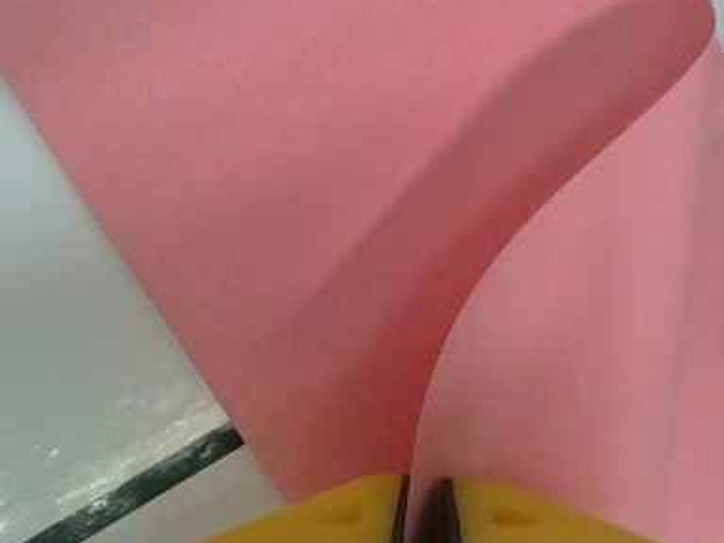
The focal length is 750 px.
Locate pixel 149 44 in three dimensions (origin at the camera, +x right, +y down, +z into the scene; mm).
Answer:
(-31, -33, 109)

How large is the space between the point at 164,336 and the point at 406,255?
3.6 centimetres

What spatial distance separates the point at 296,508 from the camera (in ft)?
0.271

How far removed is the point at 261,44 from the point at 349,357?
4.8cm

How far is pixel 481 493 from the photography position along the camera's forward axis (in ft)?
0.276

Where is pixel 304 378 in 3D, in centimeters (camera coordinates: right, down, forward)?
(-0.8, 1.5, 10.9)

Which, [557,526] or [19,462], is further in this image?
[19,462]

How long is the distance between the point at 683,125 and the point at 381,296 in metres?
0.054

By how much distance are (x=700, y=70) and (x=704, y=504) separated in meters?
0.067

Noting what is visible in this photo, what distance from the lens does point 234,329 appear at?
0.108 metres

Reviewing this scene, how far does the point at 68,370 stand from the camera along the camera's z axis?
0.107m

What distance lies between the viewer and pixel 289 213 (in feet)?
0.358

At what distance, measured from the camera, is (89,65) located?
0.108 metres

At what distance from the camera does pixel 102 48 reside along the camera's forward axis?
109mm

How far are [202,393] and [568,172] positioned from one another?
0.063 meters

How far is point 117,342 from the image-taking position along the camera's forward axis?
10.7cm

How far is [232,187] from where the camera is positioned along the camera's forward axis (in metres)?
0.109

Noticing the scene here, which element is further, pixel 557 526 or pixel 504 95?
pixel 504 95

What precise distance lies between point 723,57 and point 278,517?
0.314ft

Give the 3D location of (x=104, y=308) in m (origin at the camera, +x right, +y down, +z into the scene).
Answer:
(-0.036, 0.005, 0.107)

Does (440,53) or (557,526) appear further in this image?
(440,53)
